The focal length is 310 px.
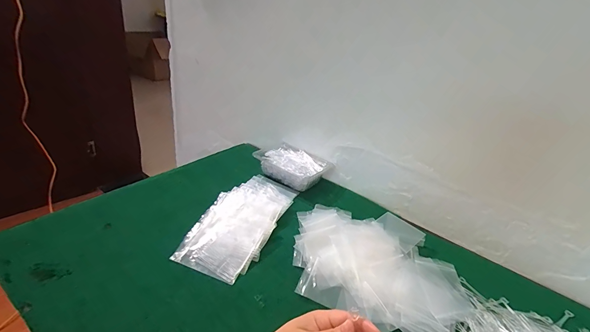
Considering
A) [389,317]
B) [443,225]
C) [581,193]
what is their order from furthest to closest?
[443,225] > [581,193] > [389,317]

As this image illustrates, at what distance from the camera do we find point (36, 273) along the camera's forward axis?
1.510 ft

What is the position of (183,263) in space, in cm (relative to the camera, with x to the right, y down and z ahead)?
(-18.5, 16.2, 51.3)

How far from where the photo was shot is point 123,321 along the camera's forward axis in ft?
1.36

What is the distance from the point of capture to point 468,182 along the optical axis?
2.029ft

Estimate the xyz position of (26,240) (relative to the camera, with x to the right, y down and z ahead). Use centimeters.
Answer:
(-44.1, 12.2, 50.5)

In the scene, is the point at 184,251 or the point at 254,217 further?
the point at 254,217

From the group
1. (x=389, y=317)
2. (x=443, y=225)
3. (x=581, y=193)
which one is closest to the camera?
(x=389, y=317)

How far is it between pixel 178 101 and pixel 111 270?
0.69 m

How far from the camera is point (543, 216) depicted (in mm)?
548

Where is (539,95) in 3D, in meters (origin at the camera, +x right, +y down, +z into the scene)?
(0.434, -0.125, 0.547)

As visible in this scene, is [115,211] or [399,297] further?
[115,211]

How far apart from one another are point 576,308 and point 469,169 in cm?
28.7

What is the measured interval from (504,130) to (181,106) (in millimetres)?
923

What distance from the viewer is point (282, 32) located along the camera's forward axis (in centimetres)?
89.2

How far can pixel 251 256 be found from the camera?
1.742 feet

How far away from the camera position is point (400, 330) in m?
0.45

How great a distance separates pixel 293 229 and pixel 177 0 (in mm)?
766

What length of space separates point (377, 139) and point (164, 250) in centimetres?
50.2

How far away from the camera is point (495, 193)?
59.1 centimetres

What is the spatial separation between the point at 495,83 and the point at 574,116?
13.6 centimetres

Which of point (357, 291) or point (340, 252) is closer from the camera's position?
point (357, 291)

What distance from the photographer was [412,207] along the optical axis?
692 millimetres
